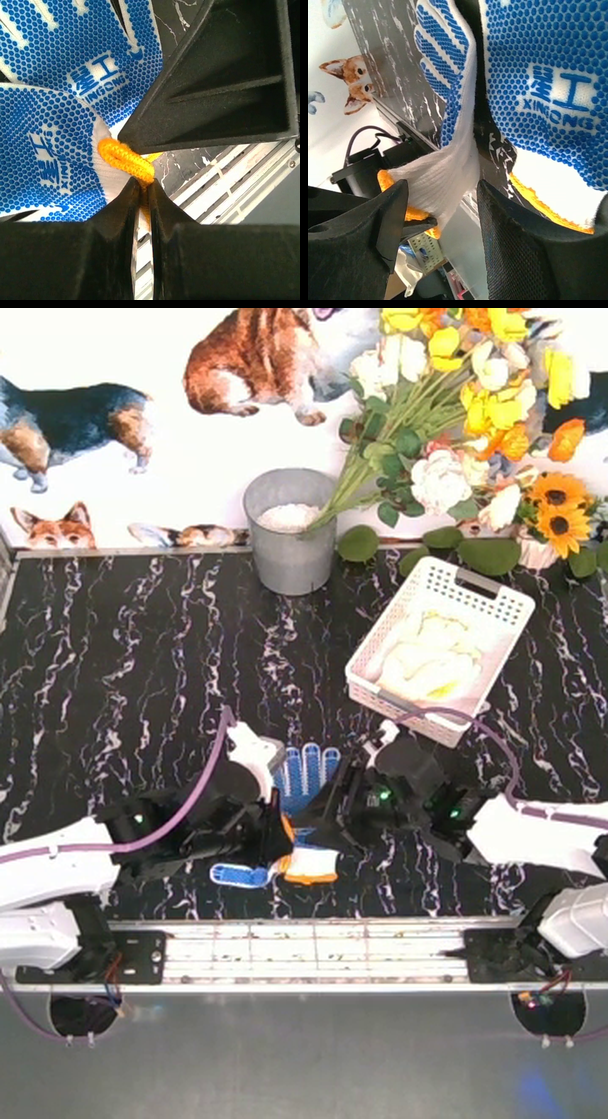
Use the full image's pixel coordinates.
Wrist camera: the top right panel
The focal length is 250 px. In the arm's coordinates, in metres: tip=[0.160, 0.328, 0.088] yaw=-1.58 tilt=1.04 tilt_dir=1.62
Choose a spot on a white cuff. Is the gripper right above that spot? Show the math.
White cuff: at (446, 168)
Where the gripper would land: (518, 146)
Gap right in the image ≈ -0.012 m
Gap up in the image ≈ -0.003 m
Image right, in the arm's axes = (cos(yaw), sin(yaw)) = (cos(-1.58), sin(-1.58)) = (-0.009, -1.000)
Image up, in the arm's axes = (-sin(yaw), cos(yaw)) = (1.000, -0.009)
Move = gap right · image right + gap up · image up = -0.012 · (-0.009, -1.000) + (-0.003) · (1.000, -0.009) = (-0.003, 0.012) m
New position = tip + move = (0.160, 0.328) + (-0.003, 0.012) = (0.157, 0.340) m
Distance to move = √((-0.003)² + 0.012²) = 0.012 m
Lined up (within 0.02 m)? 0.012 < 0.02, so yes
